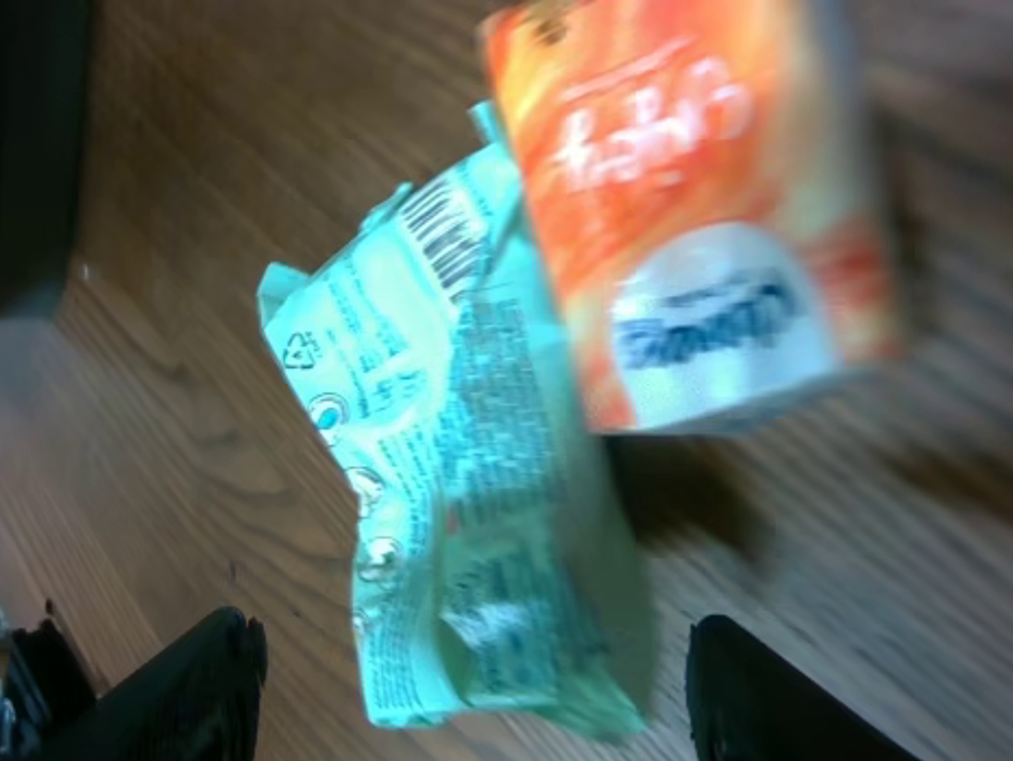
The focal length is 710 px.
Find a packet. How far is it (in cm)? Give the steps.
Location: (682, 112)
Edge pixels: (537, 234), (873, 167)
Size in the image = sqrt((873 - 537)^2 + (234 - 167)^2) = 343 px
True size ≈ 5.1 cm
Depth = focal length * true size / size in the image = 710 * 5.1 / 343 = 10.6 cm
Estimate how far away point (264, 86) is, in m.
0.204
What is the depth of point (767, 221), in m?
0.096
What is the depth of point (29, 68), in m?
0.248
